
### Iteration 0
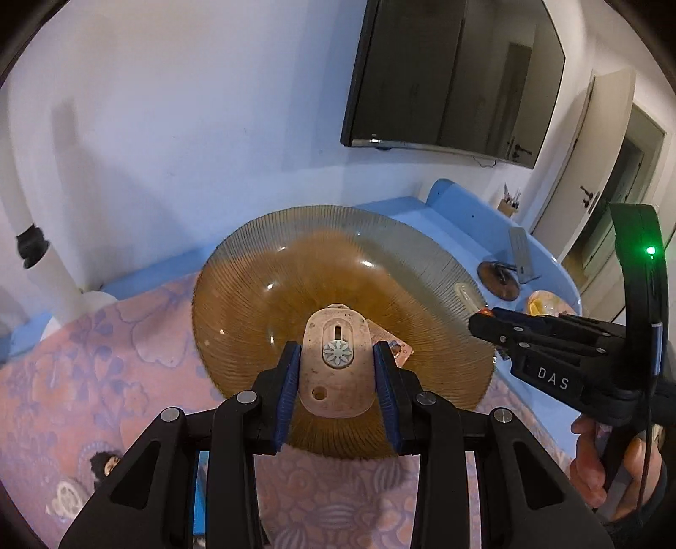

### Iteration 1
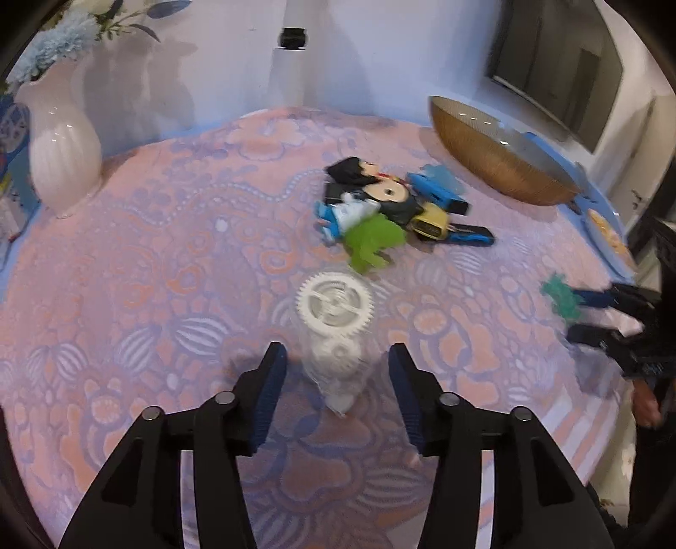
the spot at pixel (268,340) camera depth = 13.1 centimeters.
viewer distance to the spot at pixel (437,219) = 17.1 centimeters.
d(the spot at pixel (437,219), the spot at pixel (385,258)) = 4.7 centimeters.
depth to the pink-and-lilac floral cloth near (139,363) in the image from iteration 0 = 18.9 centimeters.
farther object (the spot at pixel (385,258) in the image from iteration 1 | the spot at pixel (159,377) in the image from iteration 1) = The spot at pixel (385,258) in the image from iteration 1.
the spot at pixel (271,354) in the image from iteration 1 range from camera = 10.7 centimeters.
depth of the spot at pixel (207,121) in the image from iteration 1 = 31.7 centimeters.
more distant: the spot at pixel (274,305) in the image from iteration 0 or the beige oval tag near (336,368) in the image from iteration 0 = The spot at pixel (274,305) in the image from iteration 0.
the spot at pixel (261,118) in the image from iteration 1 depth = 26.5 centimeters.
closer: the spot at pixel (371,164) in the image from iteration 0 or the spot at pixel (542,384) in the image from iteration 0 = The spot at pixel (542,384) in the image from iteration 0.
